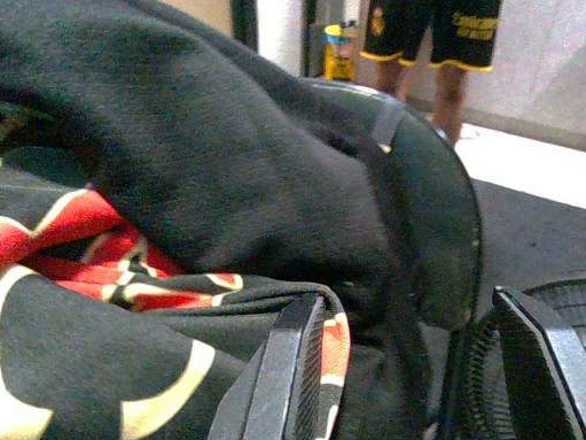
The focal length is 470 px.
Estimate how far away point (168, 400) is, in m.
0.102
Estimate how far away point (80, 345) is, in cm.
9.9
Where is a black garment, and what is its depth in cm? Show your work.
Location: (462, 1)
Edge pixels: (370, 13), (497, 22)
Apparent size = sqrt((497 - 370)^2 + (22 - 13)^2) = 127 px
Real size ≈ 29.4 cm
Distance = focal length * real size / apparent size = 470 * 29.4 / 127 = 108.8 cm
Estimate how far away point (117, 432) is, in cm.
9.7
